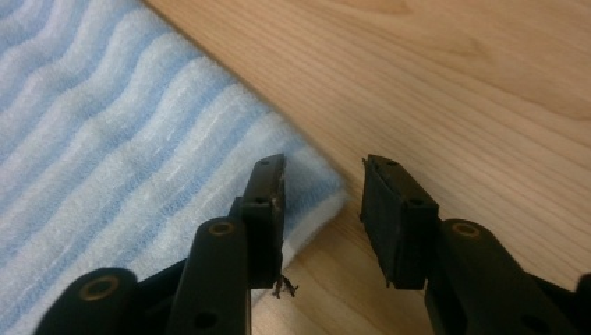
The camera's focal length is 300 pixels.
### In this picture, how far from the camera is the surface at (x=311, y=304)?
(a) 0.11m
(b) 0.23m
a

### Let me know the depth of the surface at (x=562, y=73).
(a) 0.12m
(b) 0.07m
a

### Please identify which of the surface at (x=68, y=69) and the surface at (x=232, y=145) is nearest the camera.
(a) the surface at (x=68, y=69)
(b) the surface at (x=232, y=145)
b

